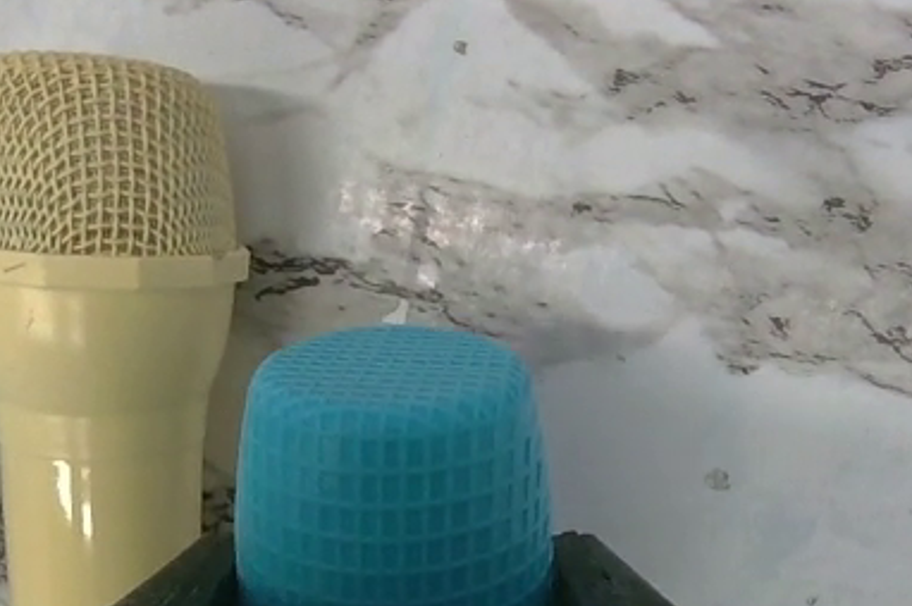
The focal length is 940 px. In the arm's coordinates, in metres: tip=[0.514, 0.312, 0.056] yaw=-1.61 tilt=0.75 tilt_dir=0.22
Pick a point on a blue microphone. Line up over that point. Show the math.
Blue microphone: pixel (395, 497)
Spot straight below the gripper: (402, 556)
Offset right in the picture: about 0.005 m
Offset up in the picture: about 0.015 m
Picture right, in the arm's axes = (cos(yaw), sin(yaw)) = (cos(-1.61), sin(-1.61)) = (-0.039, -0.999)
Picture up, in the arm's axes = (-sin(yaw), cos(yaw)) = (0.999, -0.039)
Move = offset right * picture right + offset up * picture up = 0.005 * (-0.039, -0.999) + 0.015 * (0.999, -0.039) = (0.015, -0.006) m
Goal = tip + move = (0.514, 0.312) + (0.015, -0.006) = (0.529, 0.306) m
Length of the move = sqrt(0.015^2 + (-0.006)^2) = 0.016 m
Lined up before moving (within 0.02 m)? 0.016 < 0.02, so yes
